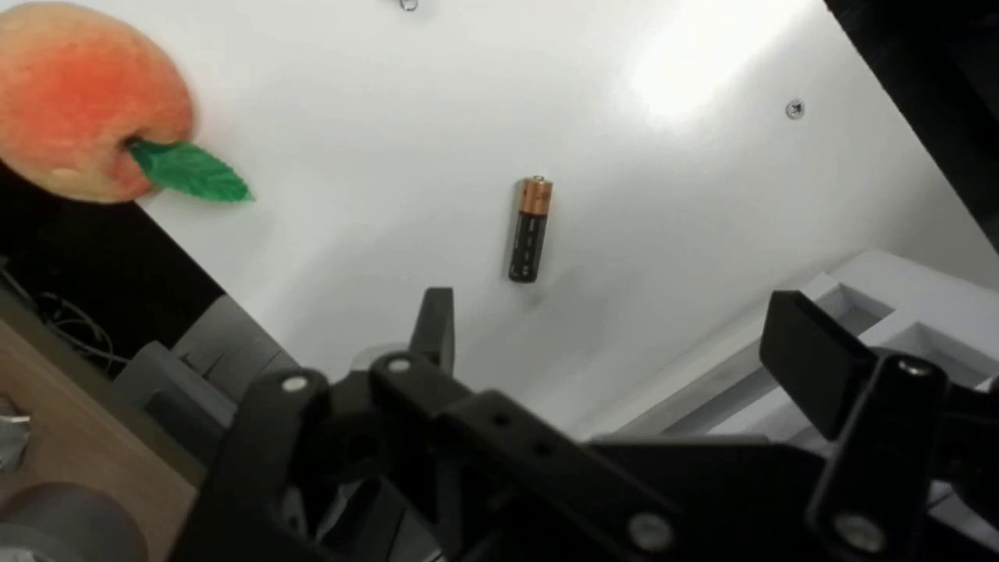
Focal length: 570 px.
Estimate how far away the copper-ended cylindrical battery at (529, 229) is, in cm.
25.9
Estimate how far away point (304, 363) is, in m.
0.295
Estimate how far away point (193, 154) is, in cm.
24.9
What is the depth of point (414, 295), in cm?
28.3
